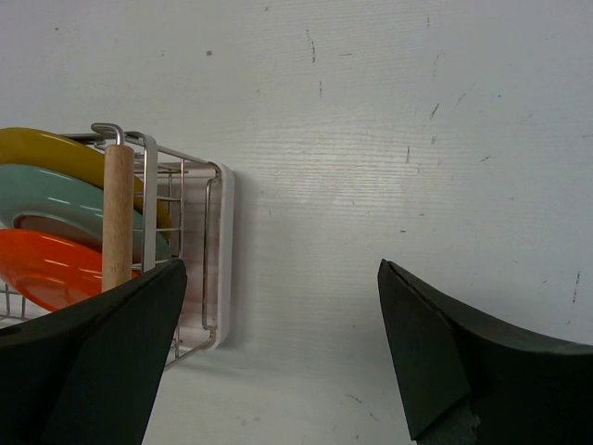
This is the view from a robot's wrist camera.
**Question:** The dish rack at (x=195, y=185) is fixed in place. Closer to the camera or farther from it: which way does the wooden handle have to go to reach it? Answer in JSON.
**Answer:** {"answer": "farther"}

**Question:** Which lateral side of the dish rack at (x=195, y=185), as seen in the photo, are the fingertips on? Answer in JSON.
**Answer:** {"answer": "right"}

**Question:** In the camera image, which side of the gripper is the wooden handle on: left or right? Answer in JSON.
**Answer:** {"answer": "left"}

